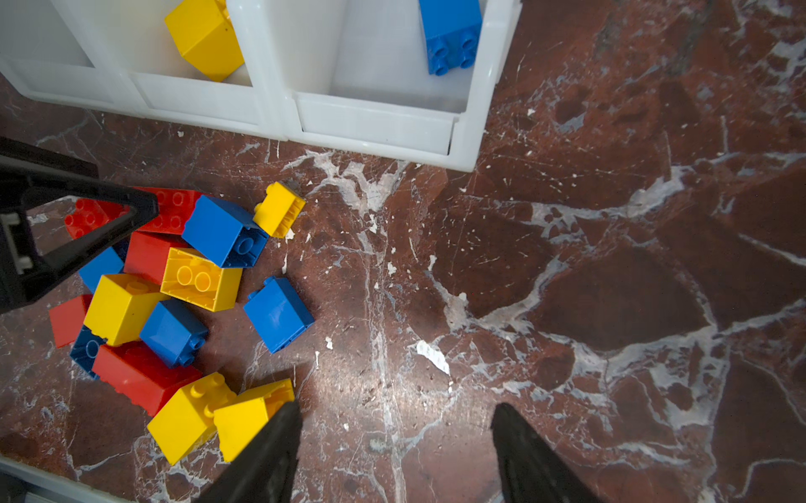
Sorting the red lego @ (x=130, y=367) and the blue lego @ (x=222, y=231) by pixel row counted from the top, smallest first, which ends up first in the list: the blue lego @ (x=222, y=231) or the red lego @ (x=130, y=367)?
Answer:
The blue lego.
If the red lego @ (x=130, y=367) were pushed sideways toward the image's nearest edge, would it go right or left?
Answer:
Left.
